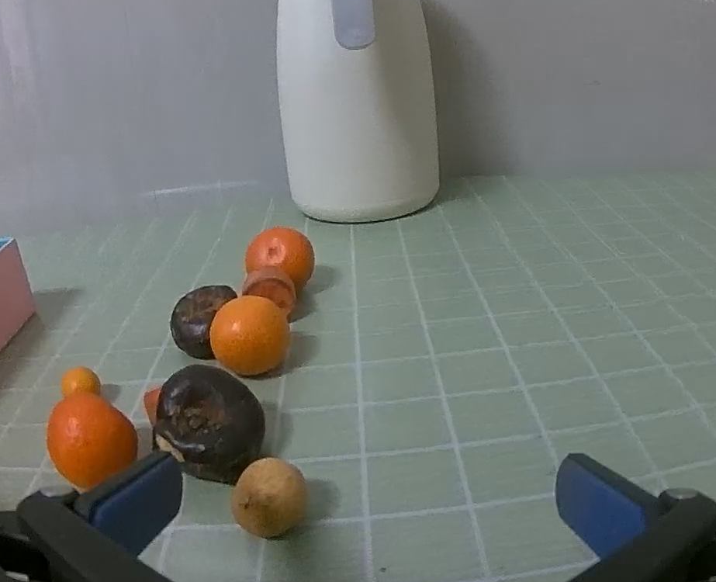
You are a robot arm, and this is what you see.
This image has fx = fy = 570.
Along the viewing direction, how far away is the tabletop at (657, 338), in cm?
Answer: The depth is 26.3 cm.
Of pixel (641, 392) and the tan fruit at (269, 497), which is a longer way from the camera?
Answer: Probably pixel (641, 392).
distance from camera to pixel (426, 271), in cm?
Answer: 35.8 cm.
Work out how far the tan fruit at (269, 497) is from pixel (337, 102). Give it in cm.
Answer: It's about 30.8 cm.
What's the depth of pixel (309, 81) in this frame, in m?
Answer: Maybe 0.405 m.
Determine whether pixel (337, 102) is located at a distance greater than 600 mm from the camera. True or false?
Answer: false
